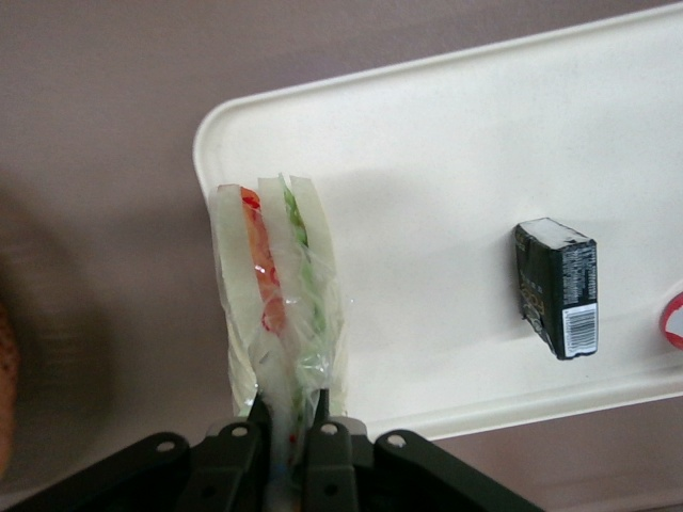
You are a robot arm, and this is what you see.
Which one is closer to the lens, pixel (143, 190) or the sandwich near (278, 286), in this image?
The sandwich near (278, 286).

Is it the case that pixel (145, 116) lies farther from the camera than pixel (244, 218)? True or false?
True.

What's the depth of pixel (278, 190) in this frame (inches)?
~8.0 inches.

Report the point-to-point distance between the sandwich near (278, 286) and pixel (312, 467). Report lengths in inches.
~3.2 inches.

